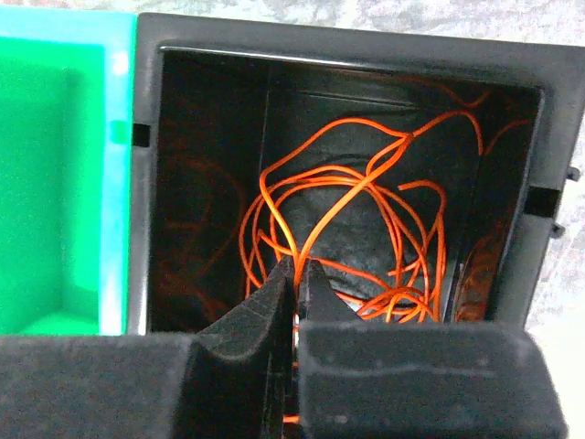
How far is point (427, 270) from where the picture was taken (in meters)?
0.171

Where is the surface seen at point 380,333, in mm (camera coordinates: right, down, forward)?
(8, 10, 34)

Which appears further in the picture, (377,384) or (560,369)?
(560,369)

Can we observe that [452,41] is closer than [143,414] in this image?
No

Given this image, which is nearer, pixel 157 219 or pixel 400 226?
pixel 157 219

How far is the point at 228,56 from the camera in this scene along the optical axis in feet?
0.366

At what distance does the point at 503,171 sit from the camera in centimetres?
11.3

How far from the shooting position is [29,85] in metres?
0.206

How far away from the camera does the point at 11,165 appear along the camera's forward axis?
8.13 inches

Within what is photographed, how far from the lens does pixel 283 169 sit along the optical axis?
190mm

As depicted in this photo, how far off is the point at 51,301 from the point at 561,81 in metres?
0.271

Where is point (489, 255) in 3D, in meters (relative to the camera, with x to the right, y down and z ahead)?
(0.056, 0.010, 0.110)

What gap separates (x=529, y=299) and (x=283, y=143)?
0.412ft

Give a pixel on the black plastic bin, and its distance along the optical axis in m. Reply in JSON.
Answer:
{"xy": [563, 110], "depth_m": 0.085}

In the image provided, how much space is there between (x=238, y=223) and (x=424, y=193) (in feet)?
0.277

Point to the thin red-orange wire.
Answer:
[336, 209]

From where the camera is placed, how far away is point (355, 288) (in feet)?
0.616

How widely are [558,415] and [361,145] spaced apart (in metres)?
0.154

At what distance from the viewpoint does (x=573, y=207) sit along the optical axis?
15.4 centimetres
